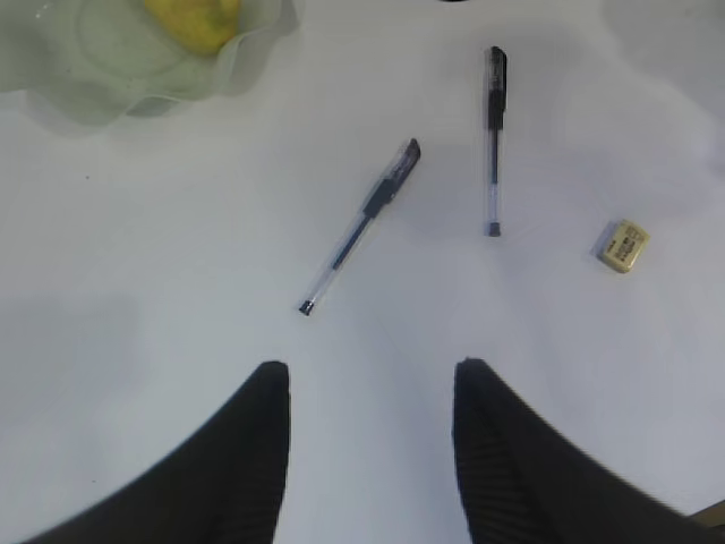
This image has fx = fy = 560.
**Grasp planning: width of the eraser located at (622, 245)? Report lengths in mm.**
22 mm

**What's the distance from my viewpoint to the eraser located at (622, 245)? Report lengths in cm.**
39.6 cm

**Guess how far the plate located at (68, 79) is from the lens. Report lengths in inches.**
16.0 in

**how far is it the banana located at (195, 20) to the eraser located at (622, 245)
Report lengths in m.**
0.332 m

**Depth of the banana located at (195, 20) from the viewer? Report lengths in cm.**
37.6 cm

